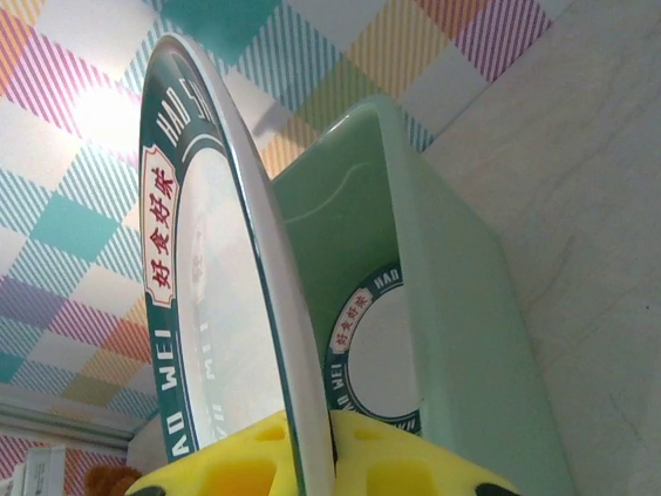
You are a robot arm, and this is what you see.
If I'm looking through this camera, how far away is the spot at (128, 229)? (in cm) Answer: About 61.8 cm from the camera.
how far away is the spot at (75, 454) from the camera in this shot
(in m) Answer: Depth: 0.871 m.
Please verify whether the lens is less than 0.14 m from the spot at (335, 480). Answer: Yes
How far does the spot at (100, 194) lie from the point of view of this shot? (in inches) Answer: About 22.7 in.
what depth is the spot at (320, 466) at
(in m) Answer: About 0.062 m.
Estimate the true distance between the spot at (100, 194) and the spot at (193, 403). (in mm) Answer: ~470 mm
